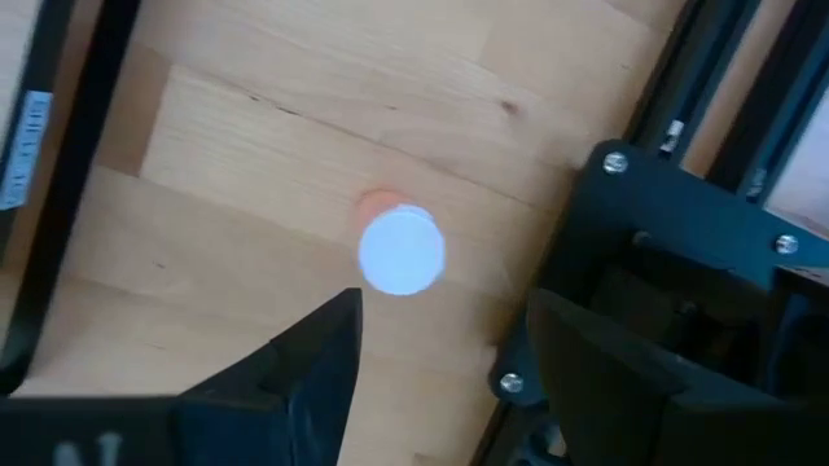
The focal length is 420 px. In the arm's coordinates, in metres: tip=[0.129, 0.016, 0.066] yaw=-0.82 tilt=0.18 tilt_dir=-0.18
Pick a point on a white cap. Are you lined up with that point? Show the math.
White cap: pixel (402, 241)
Going straight down, the gripper lands at: (437, 271)
Gap right in the image: about -0.012 m
Gap up in the image: about 0.010 m
Image right, in the arm's axes = (cos(yaw), sin(yaw)) = (cos(-0.82), sin(-0.82)) = (0.682, -0.731)
Image up, in the arm's axes = (-sin(yaw), cos(yaw)) = (0.731, 0.682)
Move = gap right * image right + gap up * image up = -0.012 * (0.682, -0.731) + 0.010 * (0.731, 0.682) = (-0.001, 0.016) m
New position = tip + move = (0.129, 0.016) + (-0.001, 0.016) = (0.128, 0.032) m
Length of the move = sqrt((-0.001)^2 + 0.016^2) = 0.016 m
Lined up (within 0.02 m)? 0.016 < 0.02, so yes
